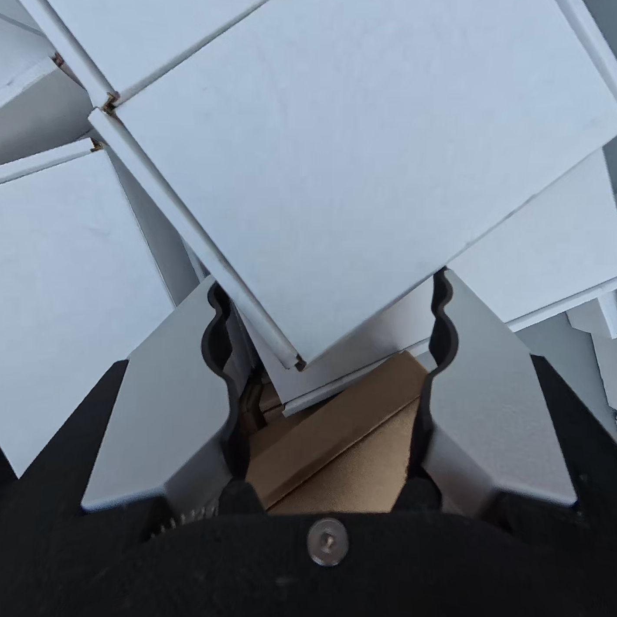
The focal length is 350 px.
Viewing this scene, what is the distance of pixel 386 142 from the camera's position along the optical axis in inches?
4.60

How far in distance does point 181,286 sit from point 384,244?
0.121 m

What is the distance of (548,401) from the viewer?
0.073 m

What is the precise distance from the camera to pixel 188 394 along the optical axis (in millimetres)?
81

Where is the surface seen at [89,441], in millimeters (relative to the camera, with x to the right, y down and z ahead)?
(-42, 26, 73)

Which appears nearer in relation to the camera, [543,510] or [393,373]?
[543,510]

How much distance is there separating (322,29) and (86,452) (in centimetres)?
13.5

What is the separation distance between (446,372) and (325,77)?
0.102 metres

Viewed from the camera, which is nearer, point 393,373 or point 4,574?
point 4,574

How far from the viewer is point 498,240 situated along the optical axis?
0.181 m

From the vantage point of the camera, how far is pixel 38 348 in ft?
0.594

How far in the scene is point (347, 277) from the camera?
0.120 m

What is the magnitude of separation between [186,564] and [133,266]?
15.4cm

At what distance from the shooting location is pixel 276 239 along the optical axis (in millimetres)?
120

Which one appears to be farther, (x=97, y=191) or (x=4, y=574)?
(x=97, y=191)

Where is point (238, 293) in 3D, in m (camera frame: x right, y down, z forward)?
(-0.023, -0.005, 0.122)

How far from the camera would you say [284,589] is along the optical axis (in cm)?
4.7

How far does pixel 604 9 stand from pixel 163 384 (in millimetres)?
499

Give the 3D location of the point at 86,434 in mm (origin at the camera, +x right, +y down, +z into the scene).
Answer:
(-44, 25, 74)

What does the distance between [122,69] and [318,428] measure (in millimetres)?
154

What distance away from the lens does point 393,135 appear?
0.383 ft
